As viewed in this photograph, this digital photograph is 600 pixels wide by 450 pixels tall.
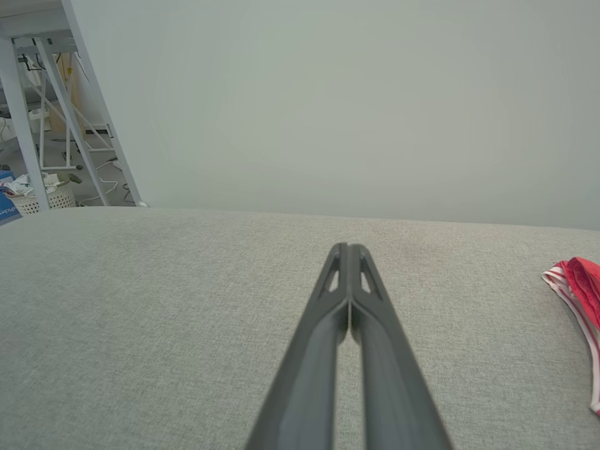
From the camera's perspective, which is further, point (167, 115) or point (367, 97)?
point (167, 115)

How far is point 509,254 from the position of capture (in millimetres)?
345

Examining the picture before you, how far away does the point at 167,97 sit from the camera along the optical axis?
28.35 inches

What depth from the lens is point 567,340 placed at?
228 mm

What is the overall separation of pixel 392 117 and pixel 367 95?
0.060 meters

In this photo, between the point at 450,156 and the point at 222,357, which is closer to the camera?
the point at 222,357

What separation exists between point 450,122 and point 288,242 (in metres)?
0.378

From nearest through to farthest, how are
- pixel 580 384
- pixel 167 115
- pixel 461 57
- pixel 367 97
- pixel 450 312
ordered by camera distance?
pixel 580 384 → pixel 450 312 → pixel 461 57 → pixel 367 97 → pixel 167 115

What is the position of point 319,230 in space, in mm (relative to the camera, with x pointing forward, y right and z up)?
(436, 28, -9)

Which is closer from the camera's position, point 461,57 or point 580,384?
point 580,384

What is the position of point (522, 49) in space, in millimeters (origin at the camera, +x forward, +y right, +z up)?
(444, 354, 283)

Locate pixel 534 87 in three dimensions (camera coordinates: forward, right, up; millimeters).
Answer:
(461, 388, 230)

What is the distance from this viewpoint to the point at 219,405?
225mm

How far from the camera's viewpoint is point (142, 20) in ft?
2.141

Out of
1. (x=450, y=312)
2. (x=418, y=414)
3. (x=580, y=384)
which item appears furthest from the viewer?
(x=450, y=312)

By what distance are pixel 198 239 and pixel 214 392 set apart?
24.1 centimetres

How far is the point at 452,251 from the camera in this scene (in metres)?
0.358

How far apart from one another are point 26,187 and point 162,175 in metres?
1.074

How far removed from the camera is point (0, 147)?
8.657ft

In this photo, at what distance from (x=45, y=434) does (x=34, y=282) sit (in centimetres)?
22.1

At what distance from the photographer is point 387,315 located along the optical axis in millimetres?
73

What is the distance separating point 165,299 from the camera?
32.8cm
